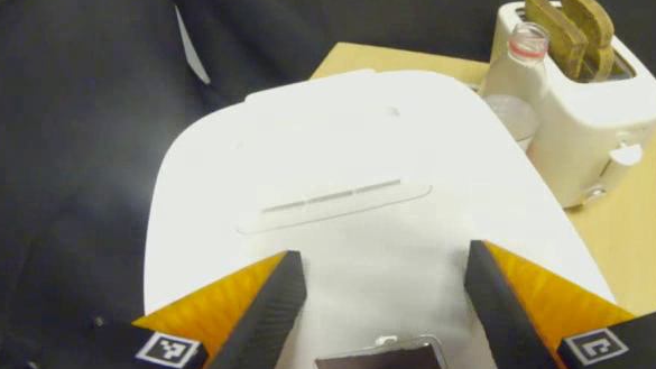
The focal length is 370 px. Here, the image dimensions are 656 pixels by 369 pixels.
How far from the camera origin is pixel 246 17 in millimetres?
684

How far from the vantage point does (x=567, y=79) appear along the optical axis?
0.996 ft

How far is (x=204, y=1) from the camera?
67.2 centimetres

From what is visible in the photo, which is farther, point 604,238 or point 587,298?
point 604,238

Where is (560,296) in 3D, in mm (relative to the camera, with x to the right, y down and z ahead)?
(78, 51, 103)

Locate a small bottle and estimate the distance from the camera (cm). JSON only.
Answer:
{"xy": [521, 61], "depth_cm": 26.6}

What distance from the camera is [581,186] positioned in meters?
0.34

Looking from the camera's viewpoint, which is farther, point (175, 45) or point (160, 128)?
point (160, 128)

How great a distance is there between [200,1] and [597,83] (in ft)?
2.56

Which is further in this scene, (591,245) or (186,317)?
(591,245)

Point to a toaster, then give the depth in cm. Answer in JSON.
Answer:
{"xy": [591, 110], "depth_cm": 26.9}

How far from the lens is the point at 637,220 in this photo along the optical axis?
356mm

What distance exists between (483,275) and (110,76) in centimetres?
74.4

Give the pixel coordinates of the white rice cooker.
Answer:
[348, 193]

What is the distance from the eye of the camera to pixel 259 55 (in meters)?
0.78

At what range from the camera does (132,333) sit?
8.9cm

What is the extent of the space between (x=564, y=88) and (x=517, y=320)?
0.29 metres

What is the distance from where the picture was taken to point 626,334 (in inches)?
2.61

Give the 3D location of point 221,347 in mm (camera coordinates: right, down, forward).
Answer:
(-33, 57, 96)

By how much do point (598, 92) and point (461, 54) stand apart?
1.312 feet
